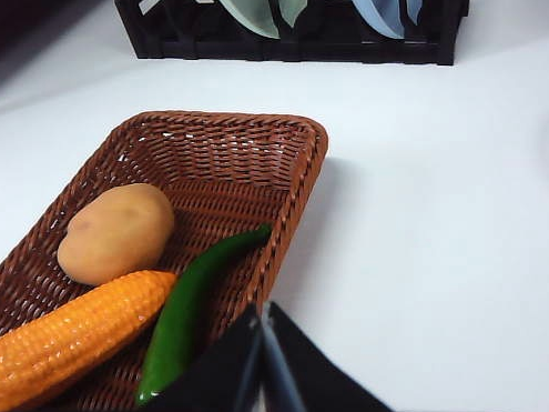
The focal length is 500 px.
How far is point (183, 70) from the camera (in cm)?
63.9
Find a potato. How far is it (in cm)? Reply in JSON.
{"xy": [119, 232], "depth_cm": 35.0}
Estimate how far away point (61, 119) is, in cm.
61.5
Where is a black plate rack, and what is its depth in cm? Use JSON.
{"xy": [181, 27], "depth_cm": 64.5}
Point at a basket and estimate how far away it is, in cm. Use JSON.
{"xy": [233, 171], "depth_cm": 44.0}
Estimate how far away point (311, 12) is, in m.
0.615
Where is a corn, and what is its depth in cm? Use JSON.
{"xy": [33, 362], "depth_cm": 29.9}
